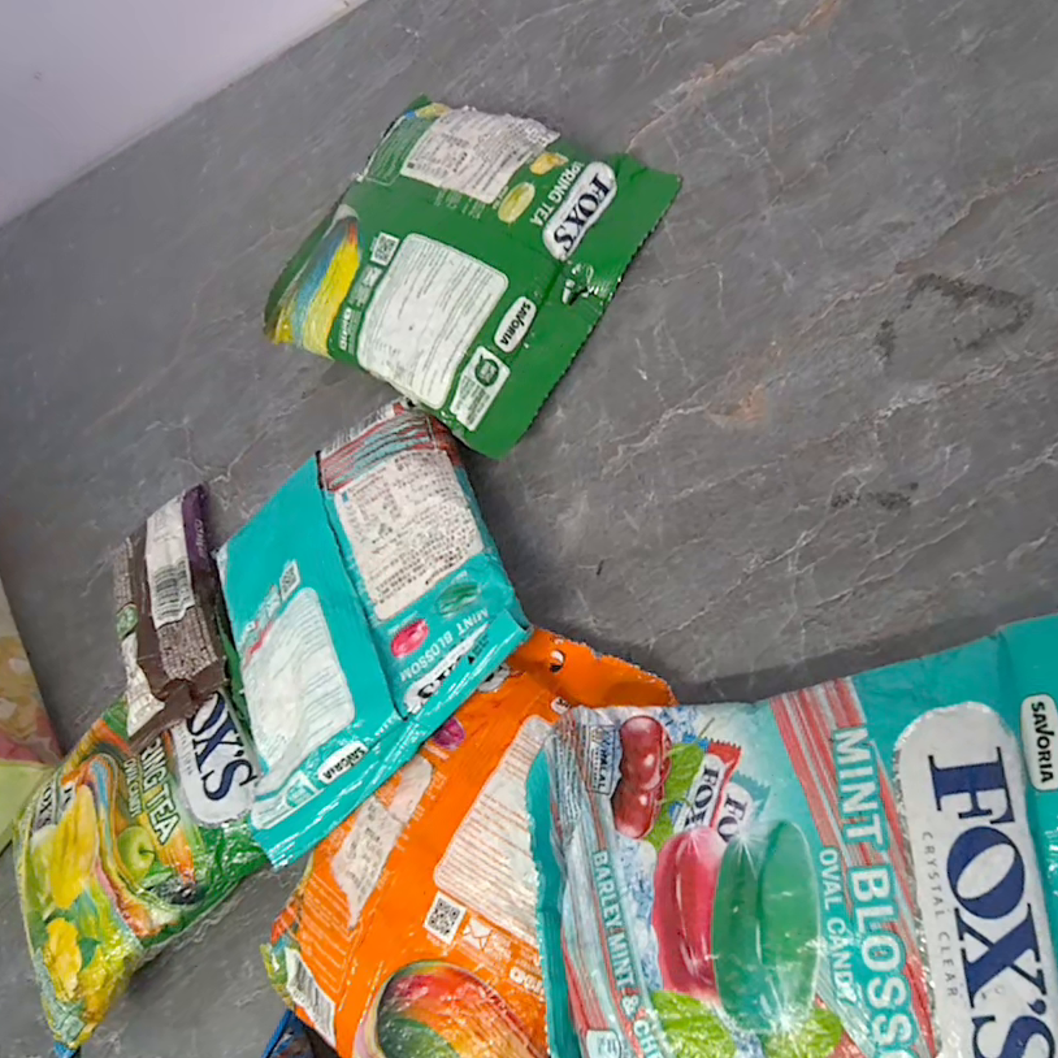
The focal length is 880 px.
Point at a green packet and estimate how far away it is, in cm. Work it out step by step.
Position in the image: (449, 281)
Endpoints: (387, 381), (545, 126)
Span in the image = √((545 - 387)² + (381 - 126)²) = 300 px
Actual span ≈ 12.2 cm
Distance from the camera = focal length × actual span / span in the image = 880 × 12.2 / 300 = 35.8 cm
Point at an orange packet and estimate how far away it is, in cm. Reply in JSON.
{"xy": [406, 936], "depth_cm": 28.7}
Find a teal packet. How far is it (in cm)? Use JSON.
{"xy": [838, 952], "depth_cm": 22.8}
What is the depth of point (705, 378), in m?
0.33
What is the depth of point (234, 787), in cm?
35.2
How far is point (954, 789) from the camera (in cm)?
22.9
